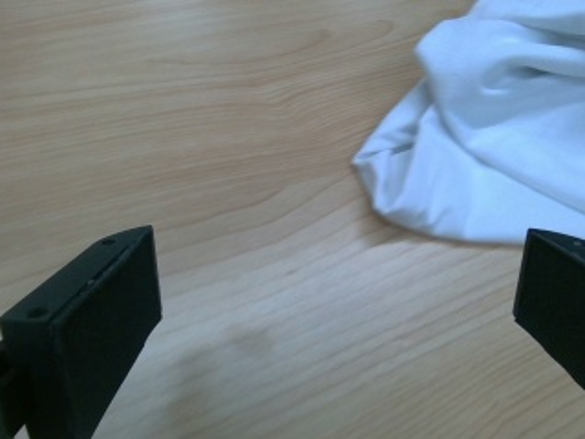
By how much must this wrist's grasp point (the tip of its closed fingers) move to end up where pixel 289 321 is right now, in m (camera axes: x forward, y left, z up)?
(0.022, 0.013, -0.027)

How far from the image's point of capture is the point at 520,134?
18.5 centimetres

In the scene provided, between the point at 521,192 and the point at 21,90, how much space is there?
8.99 inches

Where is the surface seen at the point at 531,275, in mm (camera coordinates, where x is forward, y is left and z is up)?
(88, -54, -13)

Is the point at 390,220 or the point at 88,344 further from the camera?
the point at 390,220

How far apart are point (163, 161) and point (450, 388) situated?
0.137 m

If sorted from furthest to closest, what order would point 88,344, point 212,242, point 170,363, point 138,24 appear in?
1. point 138,24
2. point 212,242
3. point 170,363
4. point 88,344

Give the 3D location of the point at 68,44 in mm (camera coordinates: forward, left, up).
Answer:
(200, 112, 87)

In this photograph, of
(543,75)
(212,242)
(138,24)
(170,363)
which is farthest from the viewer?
(138,24)

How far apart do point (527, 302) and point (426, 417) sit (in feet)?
0.182

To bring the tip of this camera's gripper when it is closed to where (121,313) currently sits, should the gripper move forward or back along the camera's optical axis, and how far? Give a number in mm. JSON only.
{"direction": "back", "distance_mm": 37}

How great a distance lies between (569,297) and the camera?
0.253 ft

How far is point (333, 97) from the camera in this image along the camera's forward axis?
0.641ft

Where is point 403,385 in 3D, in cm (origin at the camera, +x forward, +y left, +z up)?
(12.7, -3.6, -5.3)

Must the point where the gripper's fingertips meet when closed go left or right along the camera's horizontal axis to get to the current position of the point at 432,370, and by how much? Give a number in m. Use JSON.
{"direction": "right", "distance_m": 0.034}

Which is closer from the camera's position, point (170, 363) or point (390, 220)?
point (170, 363)

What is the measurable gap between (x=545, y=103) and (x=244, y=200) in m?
0.147

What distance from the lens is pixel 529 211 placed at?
0.545ft

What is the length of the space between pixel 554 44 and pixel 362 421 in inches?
6.90

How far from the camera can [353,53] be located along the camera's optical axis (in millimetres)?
215

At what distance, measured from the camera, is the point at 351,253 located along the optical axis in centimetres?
15.1

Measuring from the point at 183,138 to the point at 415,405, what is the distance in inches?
5.39

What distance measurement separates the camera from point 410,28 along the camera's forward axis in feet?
0.765

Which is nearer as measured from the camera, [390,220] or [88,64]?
[390,220]

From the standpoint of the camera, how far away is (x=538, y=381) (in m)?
0.130

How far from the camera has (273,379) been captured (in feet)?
0.410

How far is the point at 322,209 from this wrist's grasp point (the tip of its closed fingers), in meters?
0.048
